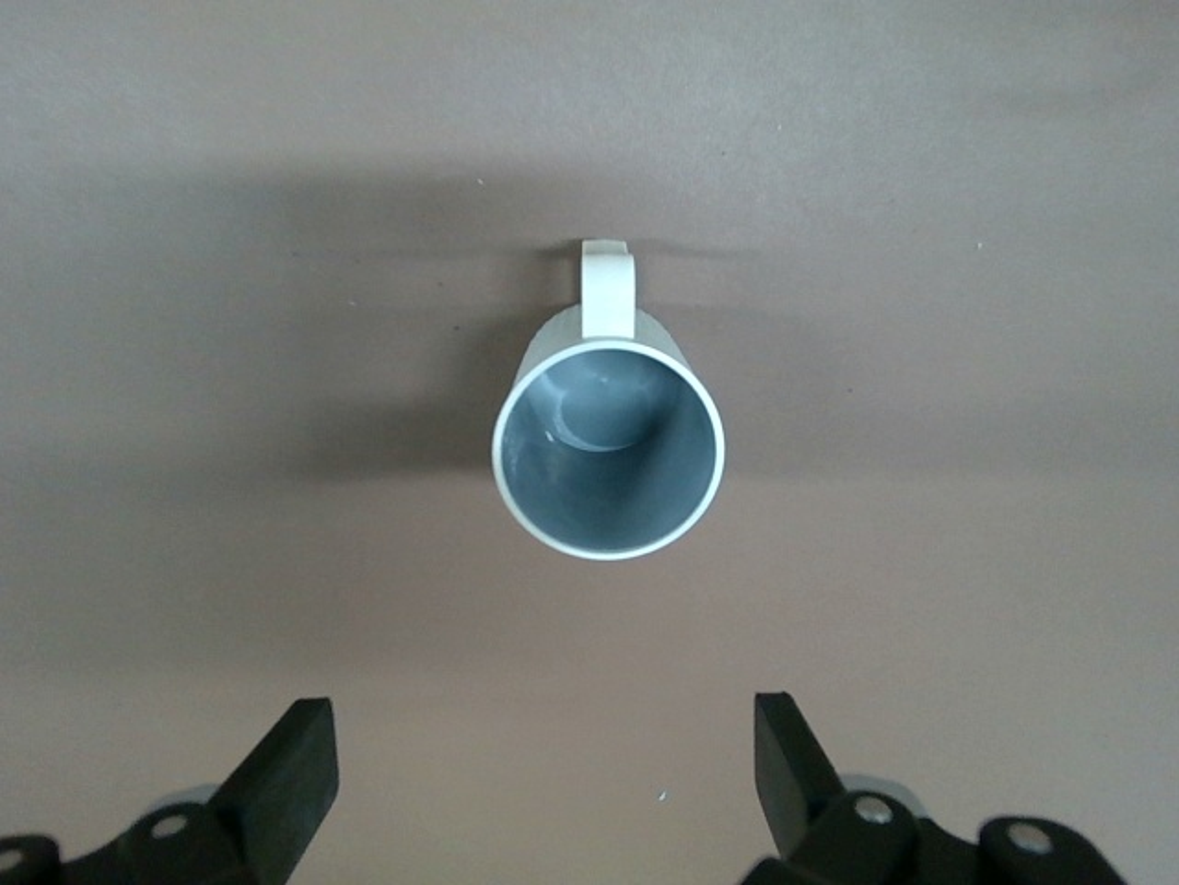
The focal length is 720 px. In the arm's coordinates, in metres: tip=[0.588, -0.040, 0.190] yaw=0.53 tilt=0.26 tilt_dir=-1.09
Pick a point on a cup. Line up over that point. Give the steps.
Cup: at (608, 443)
Where the gripper would land: (571, 426)
Error right in the image ~ 0.018 m
Error up in the image ~ -0.008 m
Image right, in the arm's axes = (cos(yaw), sin(yaw)) = (cos(0.53), sin(0.53)) = (0.863, 0.506)
Image up, in the arm's axes = (-sin(yaw), cos(yaw)) = (-0.506, 0.863)
Move = error right * image right + error up * image up = 0.018 * (0.863, 0.506) + (-0.008) * (-0.506, 0.863) = (0.020, 0.002) m
Goal = tip + move = (0.588, -0.040) + (0.020, 0.002) = (0.608, -0.038) m
Distance to move = sqrt(0.020**2 + 0.002**2) = 0.02010 m
Lined up before moving (within 0.02 m)? 0.02010 >= 0.02, so no
